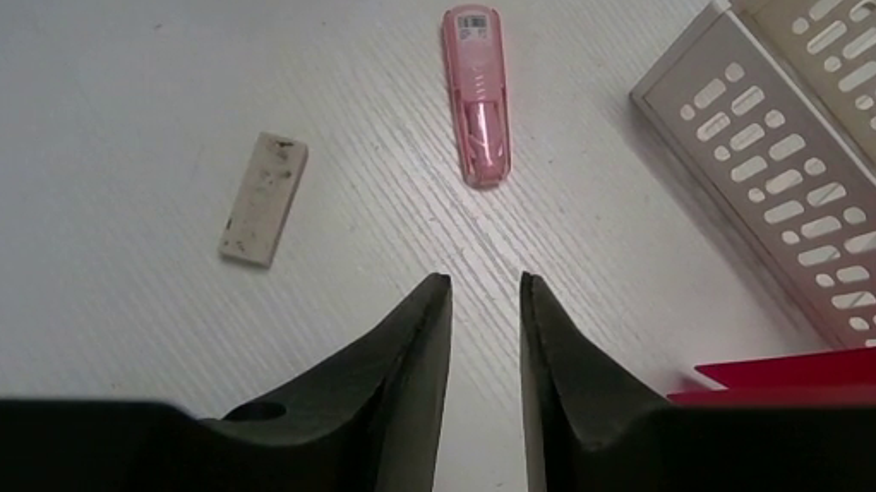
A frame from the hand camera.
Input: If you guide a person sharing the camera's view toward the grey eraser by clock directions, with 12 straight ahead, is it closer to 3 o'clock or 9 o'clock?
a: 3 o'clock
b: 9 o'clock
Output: b
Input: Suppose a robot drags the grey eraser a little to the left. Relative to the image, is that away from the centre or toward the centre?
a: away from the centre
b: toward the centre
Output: a
